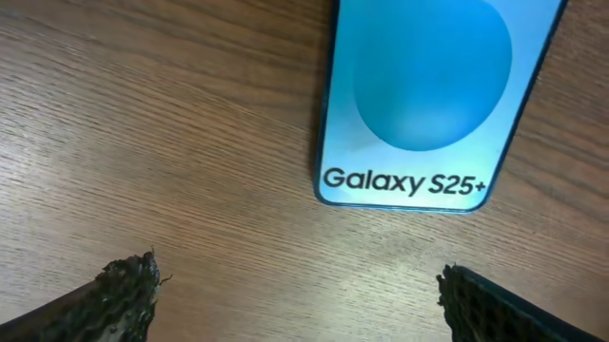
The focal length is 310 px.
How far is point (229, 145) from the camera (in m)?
0.13
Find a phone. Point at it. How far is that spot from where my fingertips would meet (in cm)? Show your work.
Where the fingertips would meet: pixel (301, 280), depth ≈ 9.5 cm
Phone: pixel (428, 95), depth ≈ 11.3 cm
Forward = object depth − fingertip depth = 11.3 − 9.5 = 1.8 cm
Right of the fingertips ≈ 4.6 cm
Down from the fingertips ≈ -6.2 cm
Straight-line distance = √(forward² + right² + down²) = √(1.8² + 4.6² + (-6.2)²) = 7.9 cm
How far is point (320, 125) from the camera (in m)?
0.12
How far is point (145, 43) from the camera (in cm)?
10.9
